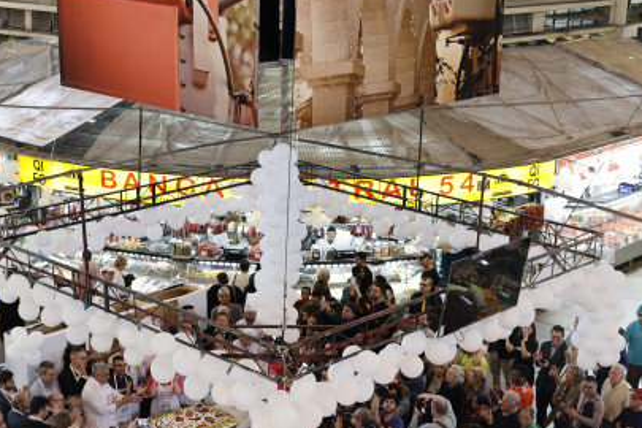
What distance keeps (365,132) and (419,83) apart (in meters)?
4.48

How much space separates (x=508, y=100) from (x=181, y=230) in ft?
16.3

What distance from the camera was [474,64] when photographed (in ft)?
33.5

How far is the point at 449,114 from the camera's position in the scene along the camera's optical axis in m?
14.6

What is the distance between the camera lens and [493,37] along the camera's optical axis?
34.5ft

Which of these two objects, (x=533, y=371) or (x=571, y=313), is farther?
(x=571, y=313)

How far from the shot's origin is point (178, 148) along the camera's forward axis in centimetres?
1320

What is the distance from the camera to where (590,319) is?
9.02 m

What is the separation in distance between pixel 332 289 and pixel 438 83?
4.70 m

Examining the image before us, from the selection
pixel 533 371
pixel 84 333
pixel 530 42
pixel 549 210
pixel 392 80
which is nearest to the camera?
pixel 84 333

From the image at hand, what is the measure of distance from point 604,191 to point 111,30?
10379mm

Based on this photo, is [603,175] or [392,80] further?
[603,175]

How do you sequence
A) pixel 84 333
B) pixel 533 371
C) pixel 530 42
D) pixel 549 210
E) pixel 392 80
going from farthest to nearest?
pixel 530 42 → pixel 549 210 → pixel 533 371 → pixel 392 80 → pixel 84 333

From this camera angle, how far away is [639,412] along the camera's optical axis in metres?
9.48

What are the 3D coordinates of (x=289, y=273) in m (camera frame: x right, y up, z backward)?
(-0.28, -0.52, -9.36)

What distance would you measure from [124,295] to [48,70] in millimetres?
7969

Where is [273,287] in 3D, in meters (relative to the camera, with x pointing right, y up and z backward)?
(-0.41, -0.64, -9.25)

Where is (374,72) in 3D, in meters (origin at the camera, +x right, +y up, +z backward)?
(0.45, 1.20, -9.16)

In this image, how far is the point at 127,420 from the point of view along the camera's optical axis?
1008 cm

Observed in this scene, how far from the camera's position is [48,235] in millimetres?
10364

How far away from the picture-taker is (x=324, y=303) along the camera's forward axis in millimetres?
11689

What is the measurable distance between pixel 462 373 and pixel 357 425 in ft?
4.52
